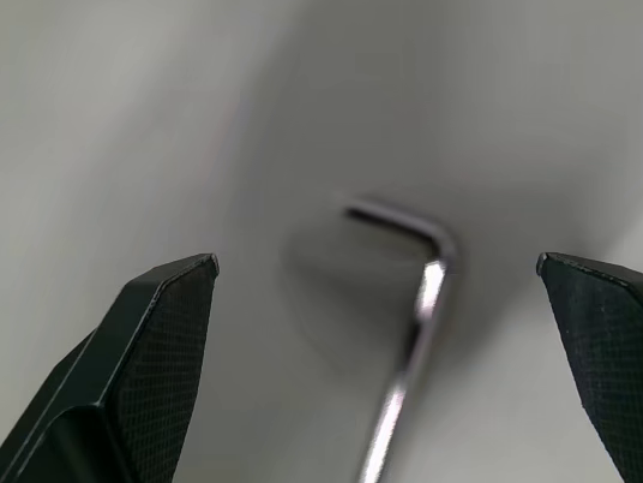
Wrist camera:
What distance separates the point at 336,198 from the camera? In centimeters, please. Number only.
11.4
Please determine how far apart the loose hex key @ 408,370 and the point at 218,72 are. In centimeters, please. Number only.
8.6
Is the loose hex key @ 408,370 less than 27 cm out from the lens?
yes
